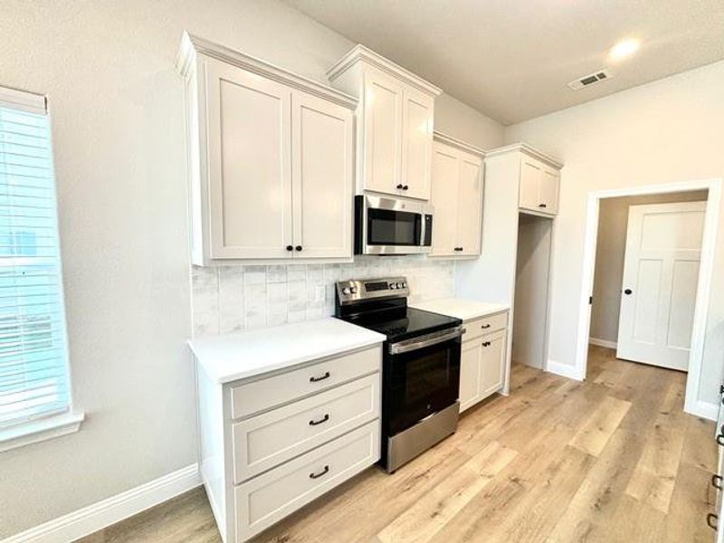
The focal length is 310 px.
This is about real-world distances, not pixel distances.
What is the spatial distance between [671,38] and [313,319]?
3391 mm

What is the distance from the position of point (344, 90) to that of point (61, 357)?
2226mm

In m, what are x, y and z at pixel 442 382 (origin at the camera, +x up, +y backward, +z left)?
(-0.82, -2.29, -0.59)

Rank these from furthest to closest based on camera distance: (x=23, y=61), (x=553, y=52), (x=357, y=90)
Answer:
1. (x=553, y=52)
2. (x=357, y=90)
3. (x=23, y=61)

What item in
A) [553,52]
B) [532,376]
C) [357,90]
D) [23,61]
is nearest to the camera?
[23,61]

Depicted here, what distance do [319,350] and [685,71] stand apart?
397 cm

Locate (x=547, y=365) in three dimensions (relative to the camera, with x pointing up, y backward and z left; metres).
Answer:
(-1.13, -3.73, -2.25)

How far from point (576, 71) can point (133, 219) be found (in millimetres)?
3641

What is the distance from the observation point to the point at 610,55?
253 centimetres

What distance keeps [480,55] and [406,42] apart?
25.7 inches

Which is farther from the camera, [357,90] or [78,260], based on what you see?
[357,90]

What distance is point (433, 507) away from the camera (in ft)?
5.84

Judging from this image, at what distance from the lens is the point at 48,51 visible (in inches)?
54.1

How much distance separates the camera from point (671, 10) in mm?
2021

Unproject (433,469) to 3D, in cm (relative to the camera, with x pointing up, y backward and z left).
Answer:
(-134, -209, -49)

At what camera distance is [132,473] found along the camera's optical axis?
66.7 inches

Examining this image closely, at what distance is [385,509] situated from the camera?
69.1 inches

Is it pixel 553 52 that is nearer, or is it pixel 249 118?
pixel 249 118

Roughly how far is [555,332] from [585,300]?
51 centimetres

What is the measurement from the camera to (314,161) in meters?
1.88

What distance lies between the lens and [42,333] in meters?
1.46

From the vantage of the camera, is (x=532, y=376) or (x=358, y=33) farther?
(x=532, y=376)

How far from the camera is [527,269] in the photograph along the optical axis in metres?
3.96
